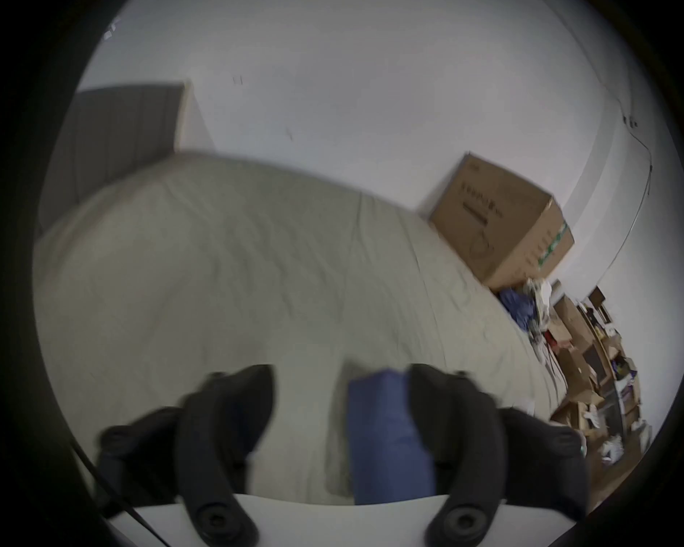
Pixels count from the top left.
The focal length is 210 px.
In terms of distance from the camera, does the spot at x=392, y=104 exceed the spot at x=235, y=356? Yes.
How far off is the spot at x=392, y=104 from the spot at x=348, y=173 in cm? 43.0 cm.
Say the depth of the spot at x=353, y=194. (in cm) 92.5 cm.
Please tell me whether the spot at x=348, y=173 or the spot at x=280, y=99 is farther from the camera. The spot at x=348, y=173.
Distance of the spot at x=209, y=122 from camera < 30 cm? No.
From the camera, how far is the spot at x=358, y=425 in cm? 20.2 cm.
